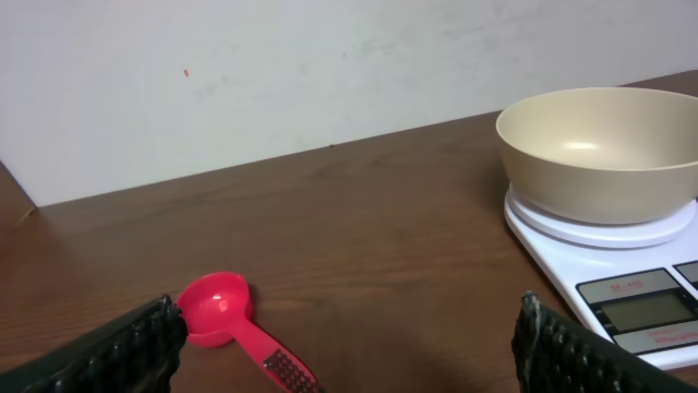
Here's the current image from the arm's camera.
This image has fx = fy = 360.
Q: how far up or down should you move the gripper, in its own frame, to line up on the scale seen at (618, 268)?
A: 9.0 centimeters down
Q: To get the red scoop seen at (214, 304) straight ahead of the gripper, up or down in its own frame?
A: down
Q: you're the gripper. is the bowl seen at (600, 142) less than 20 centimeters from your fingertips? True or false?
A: false
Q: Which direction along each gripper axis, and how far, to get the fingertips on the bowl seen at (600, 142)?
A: 25.2 centimeters right / 3.5 centimeters down / 27.5 centimeters forward
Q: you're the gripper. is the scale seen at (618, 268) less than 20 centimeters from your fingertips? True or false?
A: false
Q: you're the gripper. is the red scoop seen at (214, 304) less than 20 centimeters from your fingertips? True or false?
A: false
